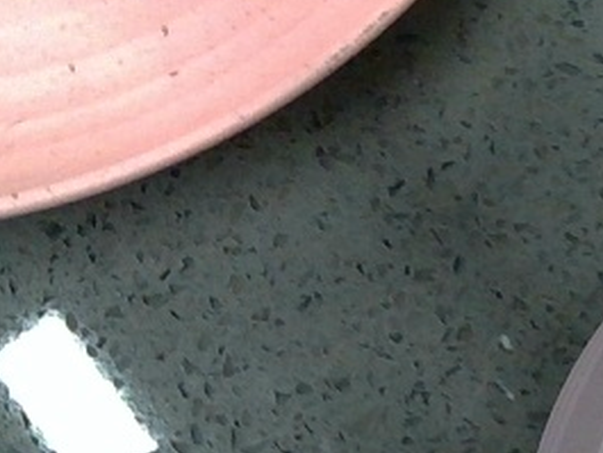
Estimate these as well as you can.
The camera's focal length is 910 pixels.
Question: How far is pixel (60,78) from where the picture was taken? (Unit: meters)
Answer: approximately 0.159 meters

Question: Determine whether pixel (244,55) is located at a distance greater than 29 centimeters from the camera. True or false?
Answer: false

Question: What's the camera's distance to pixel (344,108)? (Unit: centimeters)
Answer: approximately 16.3 centimeters

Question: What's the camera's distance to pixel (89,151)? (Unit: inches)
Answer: approximately 5.7 inches

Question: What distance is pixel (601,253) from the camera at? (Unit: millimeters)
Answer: approximately 153 millimeters

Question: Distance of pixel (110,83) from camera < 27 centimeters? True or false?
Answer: true

